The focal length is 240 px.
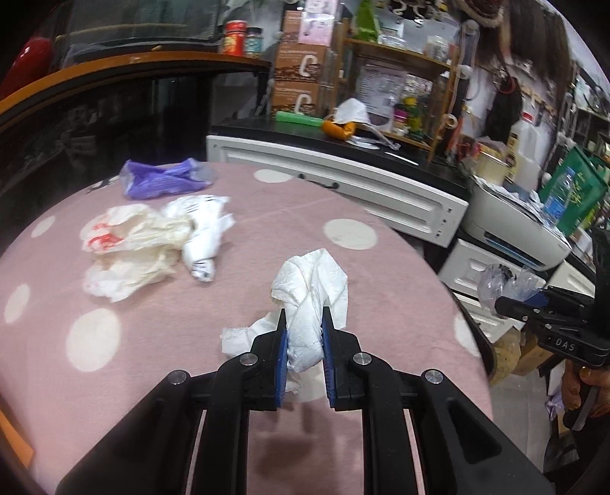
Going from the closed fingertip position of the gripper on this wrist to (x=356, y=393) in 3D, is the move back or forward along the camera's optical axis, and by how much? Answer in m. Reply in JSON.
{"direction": "back", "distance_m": 0.068}

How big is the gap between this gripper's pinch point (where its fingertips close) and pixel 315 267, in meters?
0.029

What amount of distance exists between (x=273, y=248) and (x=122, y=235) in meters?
0.179

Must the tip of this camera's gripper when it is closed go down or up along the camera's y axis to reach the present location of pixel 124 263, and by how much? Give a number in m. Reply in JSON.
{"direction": "up", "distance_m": 0.027}

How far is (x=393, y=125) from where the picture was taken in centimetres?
65.9

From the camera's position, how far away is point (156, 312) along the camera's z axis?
0.557 ft

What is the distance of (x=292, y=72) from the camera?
65.0 centimetres

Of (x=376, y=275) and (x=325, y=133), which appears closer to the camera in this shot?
(x=376, y=275)

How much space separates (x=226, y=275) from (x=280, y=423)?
0.468 ft

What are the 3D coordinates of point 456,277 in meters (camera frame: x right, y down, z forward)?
(0.463, 0.067, 0.609)

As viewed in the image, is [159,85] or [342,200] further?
[159,85]

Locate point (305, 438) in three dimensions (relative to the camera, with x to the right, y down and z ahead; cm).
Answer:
(0.0, 11.8, 11.6)

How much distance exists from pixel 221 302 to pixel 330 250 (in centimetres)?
13.4

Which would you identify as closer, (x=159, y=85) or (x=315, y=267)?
(x=315, y=267)

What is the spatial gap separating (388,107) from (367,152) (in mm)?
235

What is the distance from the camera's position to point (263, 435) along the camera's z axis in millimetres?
114

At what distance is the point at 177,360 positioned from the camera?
0.469ft

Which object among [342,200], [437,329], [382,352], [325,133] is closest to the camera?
[382,352]

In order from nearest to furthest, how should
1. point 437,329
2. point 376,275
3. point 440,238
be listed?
point 437,329 < point 376,275 < point 440,238

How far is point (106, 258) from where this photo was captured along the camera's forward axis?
17.3 cm

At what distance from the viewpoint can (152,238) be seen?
19.7cm

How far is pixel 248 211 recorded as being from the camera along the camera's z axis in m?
0.307

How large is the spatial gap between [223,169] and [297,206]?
19.5 cm

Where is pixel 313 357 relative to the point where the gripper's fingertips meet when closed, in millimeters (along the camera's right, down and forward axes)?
(4, 13, -28)

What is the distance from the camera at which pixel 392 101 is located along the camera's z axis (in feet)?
1.875

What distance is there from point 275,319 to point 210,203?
148 millimetres

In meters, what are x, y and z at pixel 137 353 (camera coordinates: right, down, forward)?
(-0.132, 0.077, 0.137)
